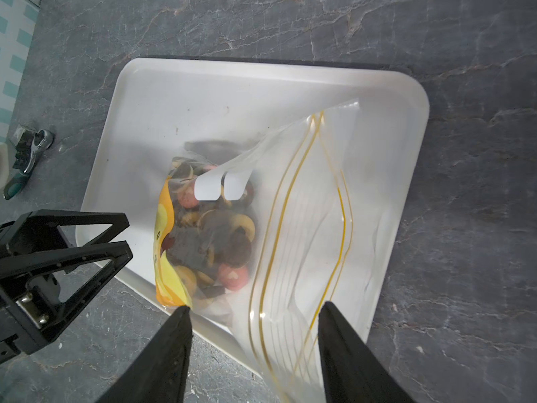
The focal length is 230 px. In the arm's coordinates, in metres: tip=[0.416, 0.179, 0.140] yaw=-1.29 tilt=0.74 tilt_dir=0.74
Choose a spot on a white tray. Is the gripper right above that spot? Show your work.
White tray: at (180, 102)
Spot straight below the gripper: (303, 279)
Offset right in the picture: about -0.150 m
Offset up in the picture: about 0.197 m
Picture right, in the arm's axes = (cos(yaw), sin(yaw)) = (cos(-1.29), sin(-1.29)) = (0.277, -0.961)
Picture up, in the arm's axes = (-sin(yaw), cos(yaw)) = (0.961, 0.277)
Move = offset right * picture right + offset up * picture up = -0.150 * (0.277, -0.961) + 0.197 * (0.961, 0.277) = (0.148, 0.199) m
Goal = tip + move = (0.416, 0.179) + (0.148, 0.199) = (0.564, 0.378) m
Length of the move = sqrt(0.148^2 + 0.199^2) = 0.248 m
Lined up (within 0.02 m)? 0.248 >= 0.02, so no
